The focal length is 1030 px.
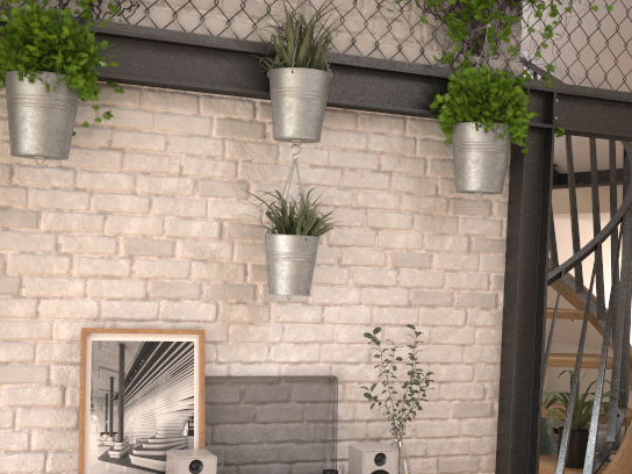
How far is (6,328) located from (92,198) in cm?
50

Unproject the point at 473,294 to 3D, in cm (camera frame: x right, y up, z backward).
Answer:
(61, -22, -398)

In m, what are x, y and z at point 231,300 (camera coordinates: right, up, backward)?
(-0.29, -0.22, -3.61)

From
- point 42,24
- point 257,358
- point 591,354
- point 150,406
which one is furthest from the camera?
point 591,354

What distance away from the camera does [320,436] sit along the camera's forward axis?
3704mm

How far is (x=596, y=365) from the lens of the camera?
205 inches

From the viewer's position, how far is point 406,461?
367cm

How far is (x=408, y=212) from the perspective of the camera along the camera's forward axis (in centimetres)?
387

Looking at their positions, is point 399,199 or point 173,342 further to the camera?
point 399,199

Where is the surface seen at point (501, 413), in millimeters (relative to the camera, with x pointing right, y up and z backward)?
(726, -689, -4002)

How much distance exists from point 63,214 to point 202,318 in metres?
0.59

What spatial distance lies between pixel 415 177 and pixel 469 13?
0.65 metres

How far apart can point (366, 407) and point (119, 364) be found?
95cm

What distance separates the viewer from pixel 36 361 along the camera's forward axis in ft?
11.0

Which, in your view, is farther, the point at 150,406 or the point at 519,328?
the point at 519,328

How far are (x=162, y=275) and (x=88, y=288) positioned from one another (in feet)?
0.81

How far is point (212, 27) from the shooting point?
11.7ft

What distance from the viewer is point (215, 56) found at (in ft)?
11.6

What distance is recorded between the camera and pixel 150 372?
3437 mm

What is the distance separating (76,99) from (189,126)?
479 mm

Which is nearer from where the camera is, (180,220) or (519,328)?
(180,220)

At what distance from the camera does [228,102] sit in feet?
11.8

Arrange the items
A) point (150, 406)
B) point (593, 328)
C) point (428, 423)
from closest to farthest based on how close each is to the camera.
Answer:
point (150, 406)
point (428, 423)
point (593, 328)
